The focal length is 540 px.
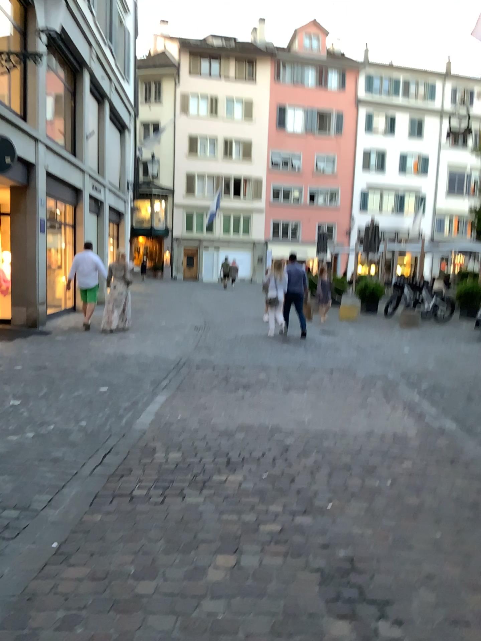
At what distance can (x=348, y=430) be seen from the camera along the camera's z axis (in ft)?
14.1

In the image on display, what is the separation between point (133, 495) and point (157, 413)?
1.80m

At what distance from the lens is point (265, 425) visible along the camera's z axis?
4.54 metres

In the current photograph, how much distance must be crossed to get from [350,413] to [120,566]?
2.81 meters

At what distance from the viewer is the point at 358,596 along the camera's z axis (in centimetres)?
222

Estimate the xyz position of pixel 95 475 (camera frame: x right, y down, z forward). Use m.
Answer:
(-0.95, 1.07, 3.52)

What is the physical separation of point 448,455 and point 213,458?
5.49 feet

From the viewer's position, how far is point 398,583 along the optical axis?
234 cm

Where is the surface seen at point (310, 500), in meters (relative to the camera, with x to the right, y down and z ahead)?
(0.41, 1.09, 3.11)

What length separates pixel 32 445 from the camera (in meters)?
4.03

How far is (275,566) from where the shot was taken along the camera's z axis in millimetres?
2451

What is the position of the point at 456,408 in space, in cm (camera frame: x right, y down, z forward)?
(190, 83, 469)

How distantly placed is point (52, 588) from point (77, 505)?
0.84 meters

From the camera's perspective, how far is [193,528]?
110 inches

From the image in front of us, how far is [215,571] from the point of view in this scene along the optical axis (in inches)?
94.5

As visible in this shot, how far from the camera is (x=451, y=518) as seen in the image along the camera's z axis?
3.04 m
